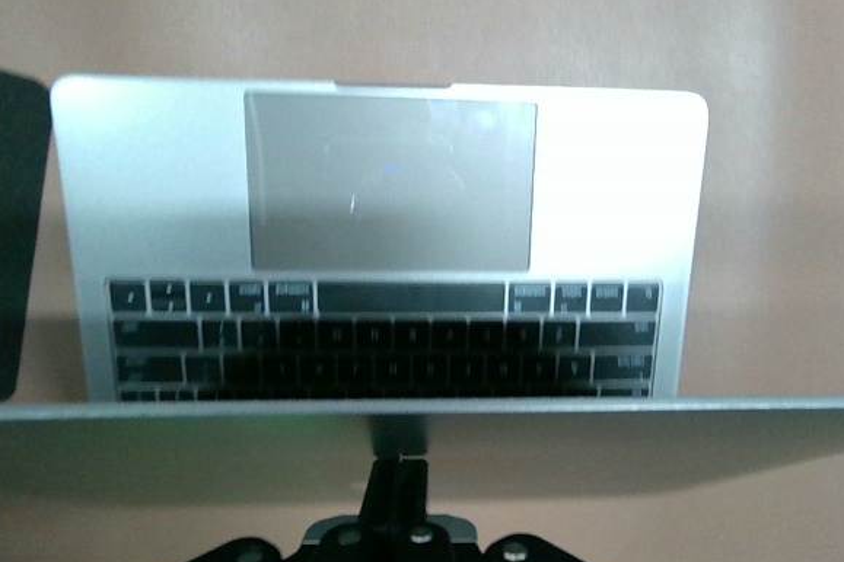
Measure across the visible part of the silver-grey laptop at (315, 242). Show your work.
Physical size ≈ 30.2 cm
Endpoints: (70, 237), (690, 252)
Size in the image = sqrt((690 - 70)^2 + (252 - 237)^2) = 620 px
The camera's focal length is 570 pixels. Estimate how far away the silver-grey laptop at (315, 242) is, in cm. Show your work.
Distance from the camera = focal length * physical size / size in the image = 570 * 30.2 / 620 = 27.8 cm
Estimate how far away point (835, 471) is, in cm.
32.3
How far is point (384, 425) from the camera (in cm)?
14.3
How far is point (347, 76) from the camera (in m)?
0.262
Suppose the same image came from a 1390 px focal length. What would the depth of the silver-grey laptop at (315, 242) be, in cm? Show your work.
Distance from the camera = focal length * physical size / size in the image = 1390 * 30.2 / 620 = 67.7 cm
